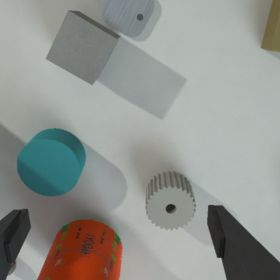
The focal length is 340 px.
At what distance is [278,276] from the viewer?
0.285 ft

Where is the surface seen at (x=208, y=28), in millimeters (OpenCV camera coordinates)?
(42, -69, 210)

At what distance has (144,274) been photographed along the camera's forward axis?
0.275 m

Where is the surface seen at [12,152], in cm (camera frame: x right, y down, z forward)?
(-8.9, 0.9, 24.1)

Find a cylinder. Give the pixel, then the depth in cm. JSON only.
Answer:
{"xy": [51, 162], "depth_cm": 21.9}

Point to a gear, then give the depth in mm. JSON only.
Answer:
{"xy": [167, 194], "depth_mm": 222}

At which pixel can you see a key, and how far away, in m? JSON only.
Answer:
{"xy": [117, 2], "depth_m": 0.203}

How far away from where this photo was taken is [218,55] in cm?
21.5

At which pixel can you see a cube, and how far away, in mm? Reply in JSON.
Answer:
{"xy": [82, 46], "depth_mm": 187}

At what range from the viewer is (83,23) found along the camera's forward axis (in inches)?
7.21

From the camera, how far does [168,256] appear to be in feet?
0.880

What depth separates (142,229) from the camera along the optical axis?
26.0cm

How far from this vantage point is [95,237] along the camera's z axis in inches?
9.26

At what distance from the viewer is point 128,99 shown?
22.7cm
